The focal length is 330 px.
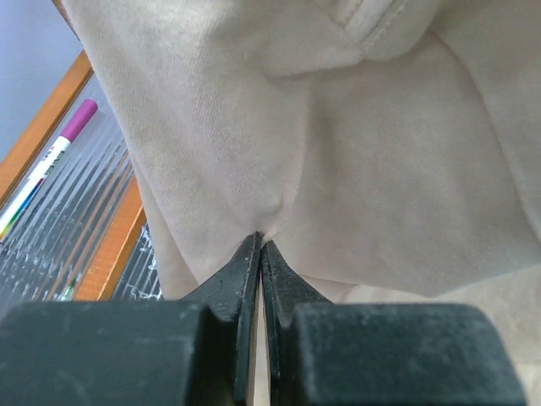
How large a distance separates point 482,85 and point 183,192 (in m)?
0.121

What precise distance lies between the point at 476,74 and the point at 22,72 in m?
0.408

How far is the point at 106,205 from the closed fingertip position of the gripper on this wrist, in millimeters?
149

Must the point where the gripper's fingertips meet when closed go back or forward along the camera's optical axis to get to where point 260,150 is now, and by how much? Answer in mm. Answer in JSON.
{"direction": "back", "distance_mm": 22}

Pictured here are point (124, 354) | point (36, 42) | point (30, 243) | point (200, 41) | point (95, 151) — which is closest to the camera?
point (124, 354)

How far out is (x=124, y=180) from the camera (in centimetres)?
25.2

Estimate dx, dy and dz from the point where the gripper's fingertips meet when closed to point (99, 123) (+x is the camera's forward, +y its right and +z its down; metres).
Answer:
(0.138, -0.142, -0.090)

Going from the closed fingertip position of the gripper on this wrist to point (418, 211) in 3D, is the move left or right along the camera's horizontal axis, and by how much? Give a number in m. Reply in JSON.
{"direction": "right", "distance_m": 0.068}

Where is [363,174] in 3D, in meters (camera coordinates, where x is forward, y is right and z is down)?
(0.145, 0.044, -0.013)

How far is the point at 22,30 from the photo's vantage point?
320mm

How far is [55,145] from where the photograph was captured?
0.874 ft

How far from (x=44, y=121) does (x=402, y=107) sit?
29.5 cm

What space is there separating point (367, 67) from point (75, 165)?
0.796 ft

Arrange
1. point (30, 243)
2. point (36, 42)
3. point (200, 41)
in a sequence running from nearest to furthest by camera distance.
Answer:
point (200, 41)
point (30, 243)
point (36, 42)

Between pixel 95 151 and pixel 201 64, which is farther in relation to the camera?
pixel 95 151

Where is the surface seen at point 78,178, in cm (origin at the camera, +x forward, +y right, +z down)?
(26.2, -14.8, -2.1)

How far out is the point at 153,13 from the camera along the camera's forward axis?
101mm

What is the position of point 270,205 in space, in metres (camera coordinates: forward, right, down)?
(0.137, 0.003, 0.000)

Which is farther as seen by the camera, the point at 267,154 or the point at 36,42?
the point at 36,42

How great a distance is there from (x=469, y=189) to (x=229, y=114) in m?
0.100

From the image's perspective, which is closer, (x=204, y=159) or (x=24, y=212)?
(x=204, y=159)

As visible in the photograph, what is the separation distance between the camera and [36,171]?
0.256 metres

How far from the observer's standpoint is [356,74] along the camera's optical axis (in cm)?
12.4

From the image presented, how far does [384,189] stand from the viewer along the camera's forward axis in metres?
0.144

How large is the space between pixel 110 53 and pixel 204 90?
1.45 inches

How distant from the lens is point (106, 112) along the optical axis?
294 mm

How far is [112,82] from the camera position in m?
0.123
